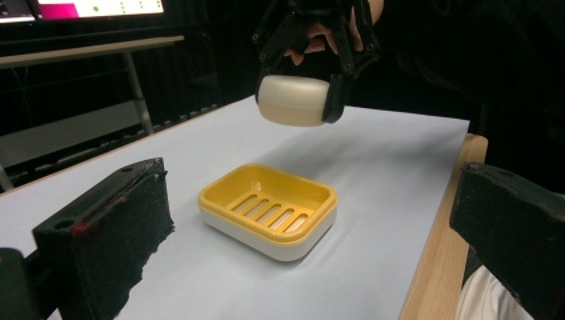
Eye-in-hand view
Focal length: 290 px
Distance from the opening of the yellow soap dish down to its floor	1.1 in
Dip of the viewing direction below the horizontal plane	27°
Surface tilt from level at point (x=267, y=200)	8°
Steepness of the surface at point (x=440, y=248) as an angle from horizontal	0°
